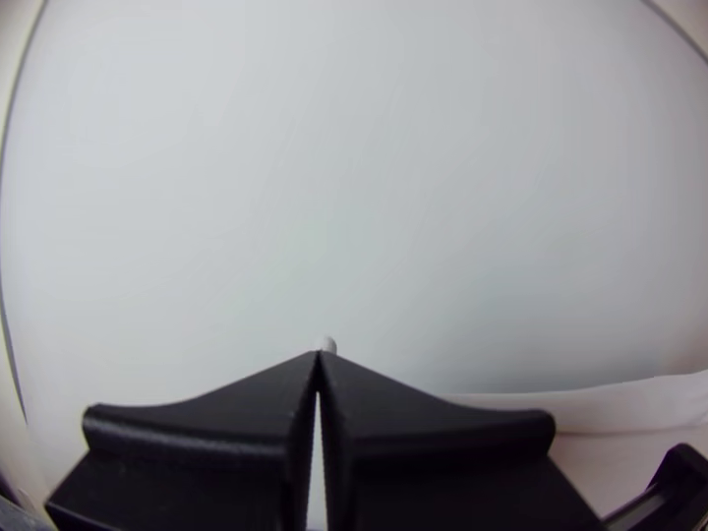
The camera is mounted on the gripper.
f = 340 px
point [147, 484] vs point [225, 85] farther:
point [225, 85]
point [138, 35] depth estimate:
0.365 m
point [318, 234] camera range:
0.411 m
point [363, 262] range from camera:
0.416 m
